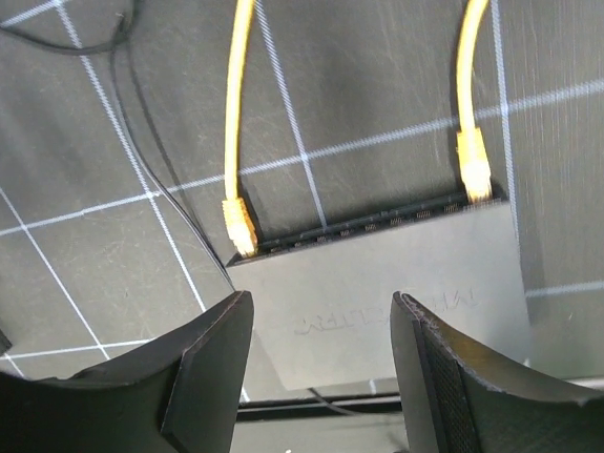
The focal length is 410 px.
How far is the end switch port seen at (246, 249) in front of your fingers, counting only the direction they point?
7.5 centimeters.
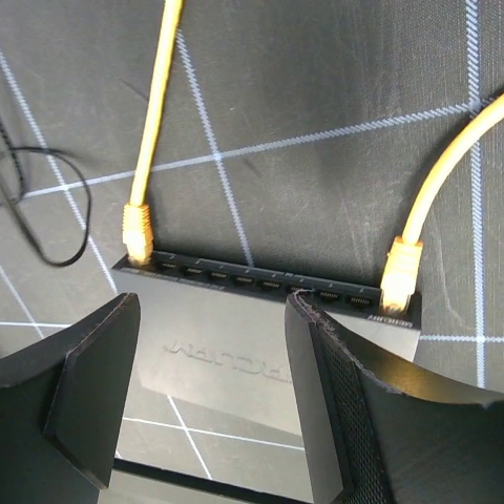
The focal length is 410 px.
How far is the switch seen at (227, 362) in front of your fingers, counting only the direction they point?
1.8 centimeters.
